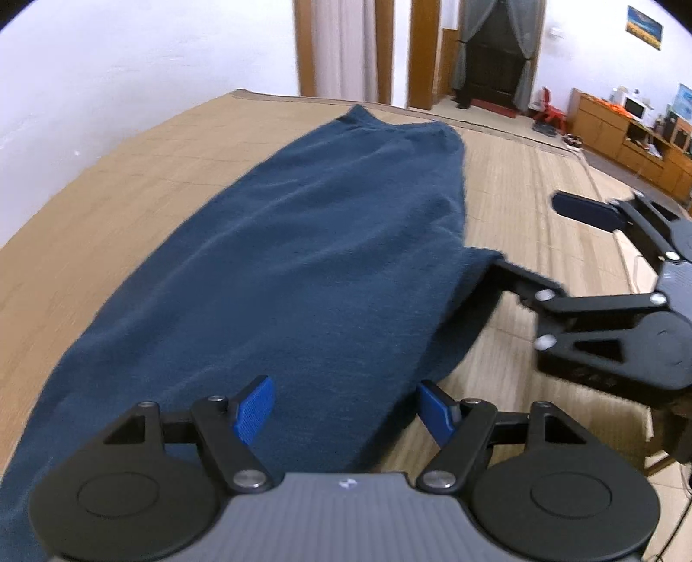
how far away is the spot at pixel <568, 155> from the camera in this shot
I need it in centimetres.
45.1 centimetres.
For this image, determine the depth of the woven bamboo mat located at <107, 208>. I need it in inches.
12.6 inches.
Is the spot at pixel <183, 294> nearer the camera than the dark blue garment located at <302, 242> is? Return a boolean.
True
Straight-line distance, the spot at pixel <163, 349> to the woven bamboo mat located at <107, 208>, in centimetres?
28.3 centimetres.
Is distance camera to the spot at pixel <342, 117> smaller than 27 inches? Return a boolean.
True
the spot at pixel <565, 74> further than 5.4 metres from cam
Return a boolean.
False
